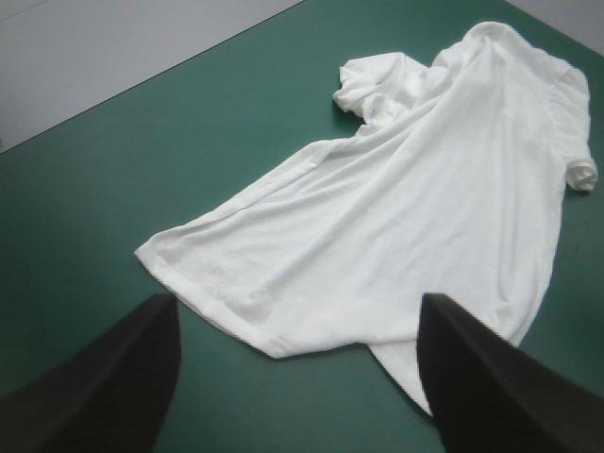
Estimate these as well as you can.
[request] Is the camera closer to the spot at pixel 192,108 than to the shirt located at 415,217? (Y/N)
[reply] N.
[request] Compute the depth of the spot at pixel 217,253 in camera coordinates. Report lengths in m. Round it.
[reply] It's roughly 0.54 metres from the lens.
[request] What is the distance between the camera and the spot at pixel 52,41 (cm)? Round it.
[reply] It's about 74 centimetres away.
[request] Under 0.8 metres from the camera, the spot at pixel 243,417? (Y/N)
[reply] Y.
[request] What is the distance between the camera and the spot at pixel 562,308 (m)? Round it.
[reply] 0.51 metres or so.
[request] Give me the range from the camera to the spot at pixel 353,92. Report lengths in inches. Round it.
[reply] 26 inches, roughly.
